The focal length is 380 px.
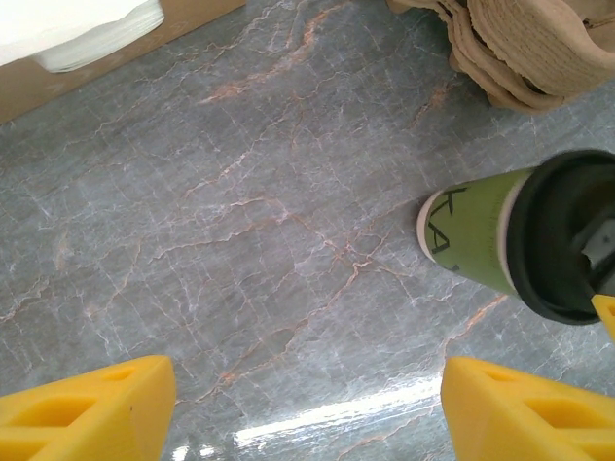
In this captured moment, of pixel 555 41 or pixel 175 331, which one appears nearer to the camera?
pixel 555 41

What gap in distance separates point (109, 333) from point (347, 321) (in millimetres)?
170

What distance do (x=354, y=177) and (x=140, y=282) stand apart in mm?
174

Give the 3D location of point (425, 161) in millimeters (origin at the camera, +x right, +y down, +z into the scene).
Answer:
(94, -54, 304)

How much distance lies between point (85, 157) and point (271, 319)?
17.5 cm

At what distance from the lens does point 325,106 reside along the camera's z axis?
293 mm

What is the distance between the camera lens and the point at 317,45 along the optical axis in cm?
29.4

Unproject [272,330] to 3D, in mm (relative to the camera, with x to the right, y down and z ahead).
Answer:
(-25, 73, 280)

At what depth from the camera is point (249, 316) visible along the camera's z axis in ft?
0.912

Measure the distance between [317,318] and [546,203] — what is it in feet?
0.551

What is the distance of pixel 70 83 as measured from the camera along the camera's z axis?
0.255m

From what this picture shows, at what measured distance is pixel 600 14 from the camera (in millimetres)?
246

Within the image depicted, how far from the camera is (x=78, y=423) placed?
0.061 meters

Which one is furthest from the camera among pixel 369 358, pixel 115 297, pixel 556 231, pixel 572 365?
pixel 572 365

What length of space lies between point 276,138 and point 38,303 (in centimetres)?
20.2

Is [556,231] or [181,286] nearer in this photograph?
[556,231]

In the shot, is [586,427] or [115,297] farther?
[115,297]

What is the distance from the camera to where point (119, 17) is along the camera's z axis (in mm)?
222

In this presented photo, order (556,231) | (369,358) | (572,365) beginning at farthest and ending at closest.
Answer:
1. (572,365)
2. (369,358)
3. (556,231)

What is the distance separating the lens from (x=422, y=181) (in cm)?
30.3

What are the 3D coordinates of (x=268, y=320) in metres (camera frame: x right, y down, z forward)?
(-0.029, 0.066, 0.280)

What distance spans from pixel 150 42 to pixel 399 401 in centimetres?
31.8

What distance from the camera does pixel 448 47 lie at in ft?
1.020
